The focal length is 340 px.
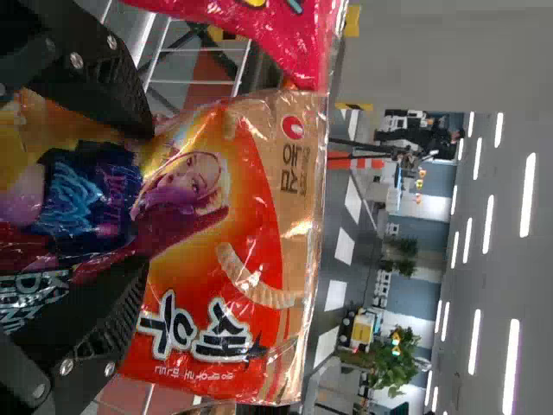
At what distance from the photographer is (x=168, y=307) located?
149 mm

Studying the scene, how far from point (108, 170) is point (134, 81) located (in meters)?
0.04

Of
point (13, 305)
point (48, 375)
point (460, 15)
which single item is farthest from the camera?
point (460, 15)

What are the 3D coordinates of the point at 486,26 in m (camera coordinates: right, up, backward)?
(0.876, 0.762, -1.430)

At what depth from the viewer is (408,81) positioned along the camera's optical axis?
1859mm

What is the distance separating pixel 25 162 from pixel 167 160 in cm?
5.4

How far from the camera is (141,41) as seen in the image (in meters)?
0.27

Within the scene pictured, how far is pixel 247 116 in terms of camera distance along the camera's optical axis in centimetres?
16.7

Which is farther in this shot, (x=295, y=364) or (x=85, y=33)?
(x=295, y=364)

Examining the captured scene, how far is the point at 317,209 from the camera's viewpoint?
19.0 cm

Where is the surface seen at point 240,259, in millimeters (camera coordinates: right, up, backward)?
(-19, -26, -160)

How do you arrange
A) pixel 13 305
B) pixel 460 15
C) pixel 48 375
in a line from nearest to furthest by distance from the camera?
1. pixel 48 375
2. pixel 13 305
3. pixel 460 15

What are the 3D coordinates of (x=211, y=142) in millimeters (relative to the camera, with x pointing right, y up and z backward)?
(-32, 30, -159)

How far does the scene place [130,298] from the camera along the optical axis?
0.13 metres

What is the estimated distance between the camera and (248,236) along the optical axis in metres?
0.16

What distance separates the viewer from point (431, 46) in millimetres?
1593

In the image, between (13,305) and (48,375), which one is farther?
(13,305)

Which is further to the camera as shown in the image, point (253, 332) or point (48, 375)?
point (253, 332)

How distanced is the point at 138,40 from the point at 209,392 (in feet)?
0.84

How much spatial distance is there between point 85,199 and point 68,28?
6.5 cm

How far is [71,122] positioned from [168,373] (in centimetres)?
11.4

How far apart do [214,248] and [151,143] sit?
0.183 feet

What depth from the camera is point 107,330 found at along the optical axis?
0.374ft
